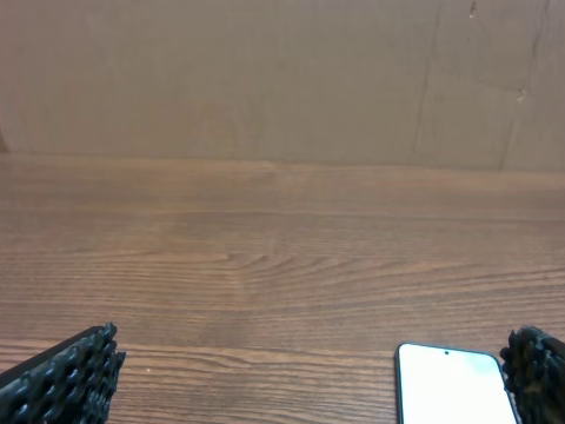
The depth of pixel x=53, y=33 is 56 cm.
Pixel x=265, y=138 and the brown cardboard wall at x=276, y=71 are 10 cm apart.
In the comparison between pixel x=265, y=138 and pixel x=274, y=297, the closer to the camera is pixel x=274, y=297.
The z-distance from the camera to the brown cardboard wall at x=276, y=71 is 57 cm.
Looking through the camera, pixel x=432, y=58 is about 54 cm away.
